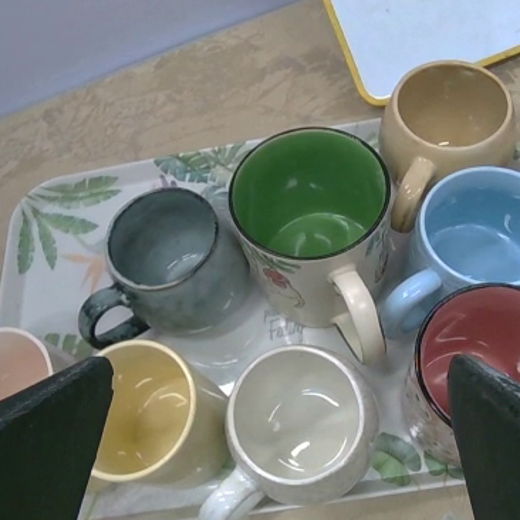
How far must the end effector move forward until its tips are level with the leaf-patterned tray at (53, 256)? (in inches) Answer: approx. 10.2 in
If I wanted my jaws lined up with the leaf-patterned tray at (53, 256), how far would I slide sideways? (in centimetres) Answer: 21.5 cm to the left
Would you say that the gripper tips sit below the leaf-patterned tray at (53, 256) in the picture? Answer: yes
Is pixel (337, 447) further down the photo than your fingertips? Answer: yes
